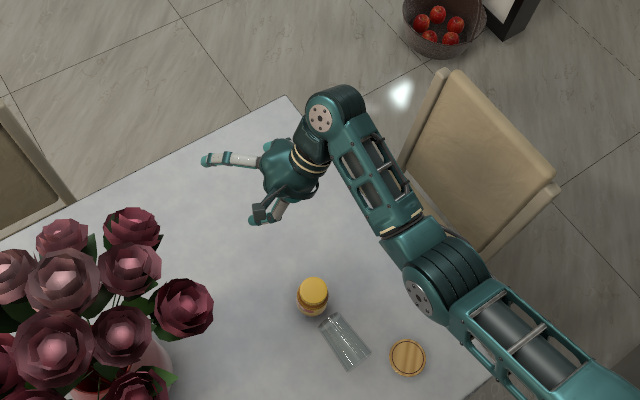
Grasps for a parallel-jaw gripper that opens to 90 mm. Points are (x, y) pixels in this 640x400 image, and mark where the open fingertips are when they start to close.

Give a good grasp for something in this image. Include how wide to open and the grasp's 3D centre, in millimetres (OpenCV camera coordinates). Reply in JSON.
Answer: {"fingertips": [[292, 292], [332, 299]], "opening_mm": 86, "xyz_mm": [-16, 205, 1183]}

